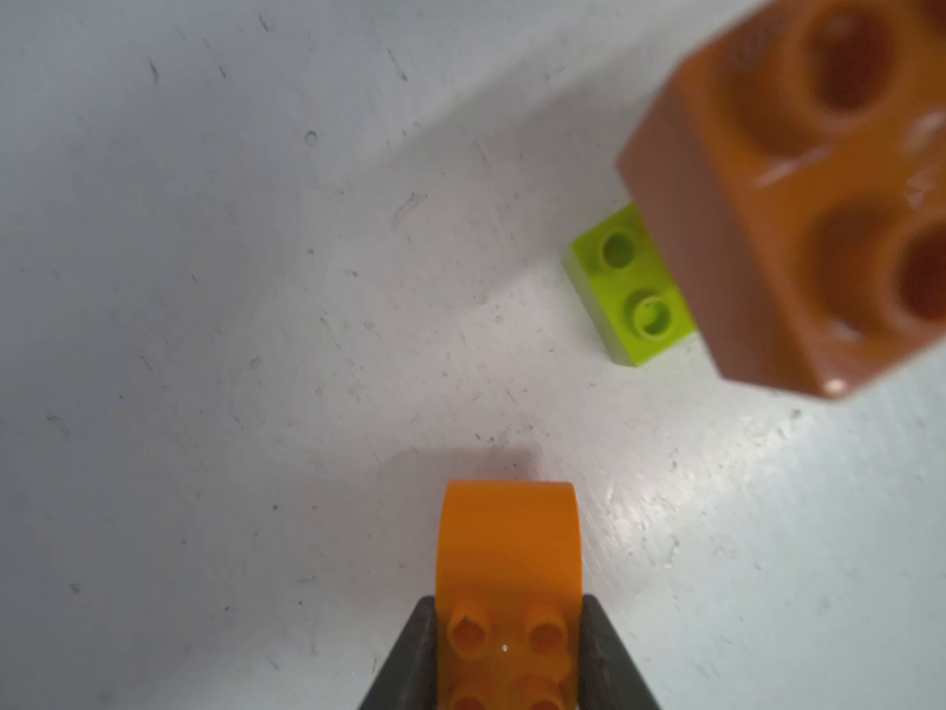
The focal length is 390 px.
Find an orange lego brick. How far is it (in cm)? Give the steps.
Position in the image: (509, 555)
Opposite edges: (436, 595), (581, 595)
Size in pixels = 581 - 436 = 145 px
Actual size: about 3.0 cm
Depth = focal length * actual size / size in pixels = 390 * 3.0 / 145 = 8.1 cm
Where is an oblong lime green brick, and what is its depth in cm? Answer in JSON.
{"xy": [612, 262], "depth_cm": 9.0}
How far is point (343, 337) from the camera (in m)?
0.112
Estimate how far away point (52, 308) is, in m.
0.116
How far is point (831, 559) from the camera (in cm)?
11.1
